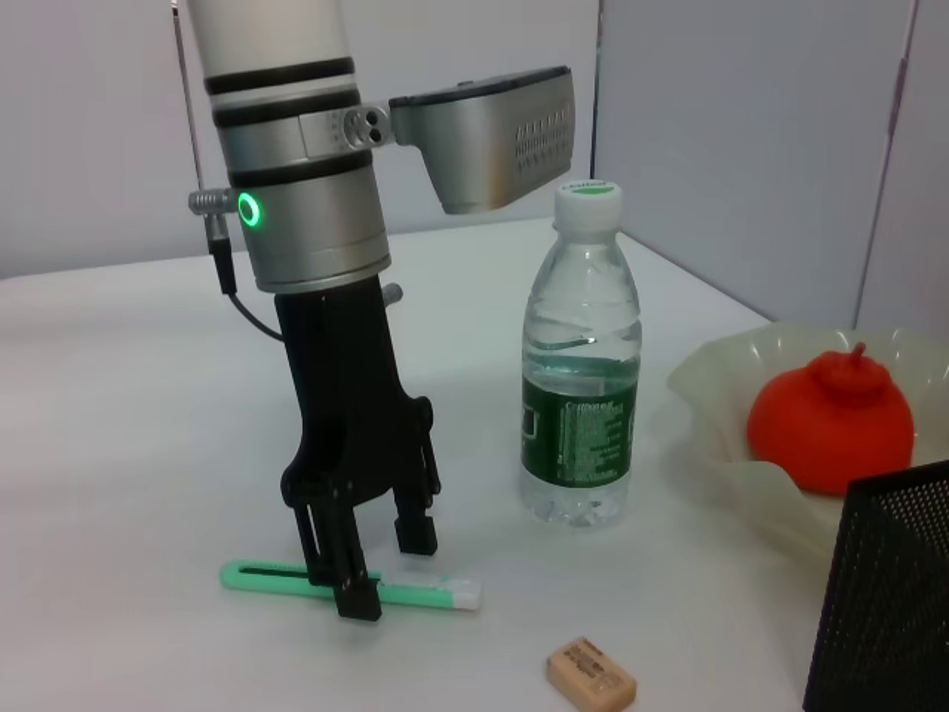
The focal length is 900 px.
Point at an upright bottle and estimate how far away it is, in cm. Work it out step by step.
Location: (582, 364)
Edge pixels: (578, 527), (585, 181)
Apparent size = sqrt((585 - 578)^2 + (527 - 181)^2) = 346 px
Actual size ≈ 17.8 cm
Depth = focal length * actual size / apparent size = 900 * 17.8 / 346 = 46.3 cm
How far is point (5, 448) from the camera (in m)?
0.546
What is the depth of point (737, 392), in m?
0.548
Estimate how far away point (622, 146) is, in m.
0.905
